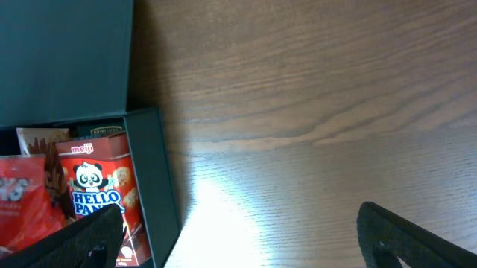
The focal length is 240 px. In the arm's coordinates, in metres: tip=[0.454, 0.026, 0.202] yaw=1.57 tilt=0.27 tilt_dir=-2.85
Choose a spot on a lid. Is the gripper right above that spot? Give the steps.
Lid: pixel (65, 37)
Going straight down, the gripper lands at: (250, 133)
Offset right in the picture: about -0.200 m
Offset up in the picture: about 0.108 m
Picture right, in the arm's axes = (cos(yaw), sin(yaw)) = (cos(1.57), sin(1.57)) = (0.001, 1.000)
Picture up, in the arm's axes = (-sin(yaw), cos(yaw)) = (-1.000, 0.001)
Move = offset right * picture right + offset up * picture up = -0.200 * (0.001, 1.000) + 0.108 * (-1.000, 0.001) = (-0.108, -0.200) m
Goal = tip + move = (0.454, 0.026) + (-0.108, -0.200) = (0.346, -0.174) m
Distance to move = sqrt((-0.108)^2 + (-0.200)^2) = 0.227 m
Lined up (within 0.02 m)? 0.227 >= 0.02, so no
